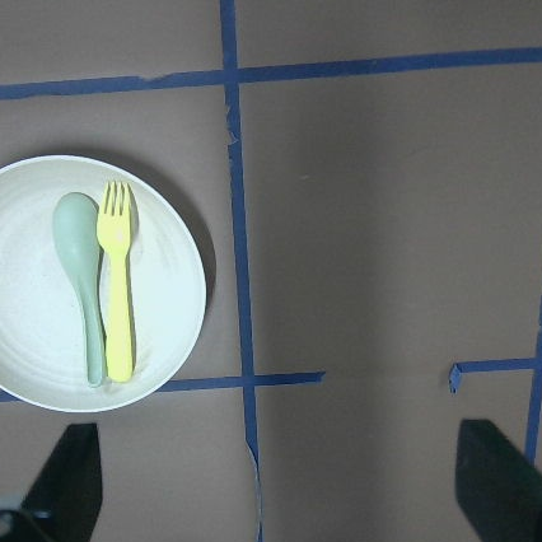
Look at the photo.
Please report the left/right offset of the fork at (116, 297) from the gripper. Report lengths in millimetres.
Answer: 108mm left
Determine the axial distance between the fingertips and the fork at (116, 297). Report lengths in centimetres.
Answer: approximately 29.1cm
